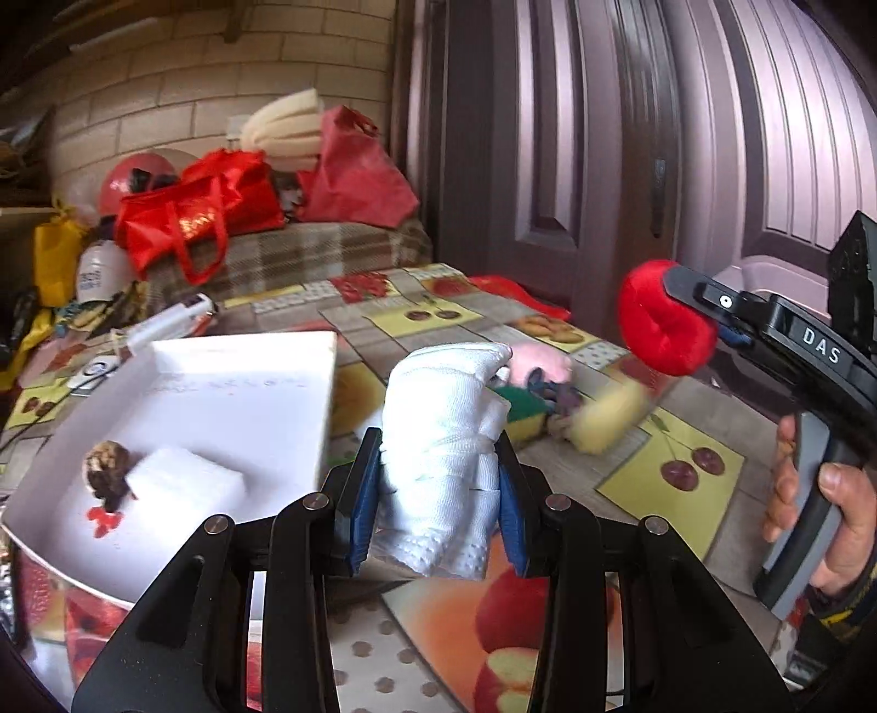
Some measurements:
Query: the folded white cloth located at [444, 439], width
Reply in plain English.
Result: Width-wise, the folded white cloth located at [444, 439] comes in at 3.4 centimeters.
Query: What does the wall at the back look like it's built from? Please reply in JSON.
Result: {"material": "brick or block"}
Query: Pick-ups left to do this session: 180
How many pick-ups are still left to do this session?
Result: 180 pick-ups
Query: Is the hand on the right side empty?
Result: No, it is holding the handle of a black and grey gripper tool.
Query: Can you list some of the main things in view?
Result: White tray, rolled white fabric, red bags, patterned tablecloth, grippers, a hand
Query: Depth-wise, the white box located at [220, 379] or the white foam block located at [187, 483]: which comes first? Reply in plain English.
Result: Checking the white box located at [220, 379] against the white foam block located at [187, 483], the one with less depth is the white foam block.
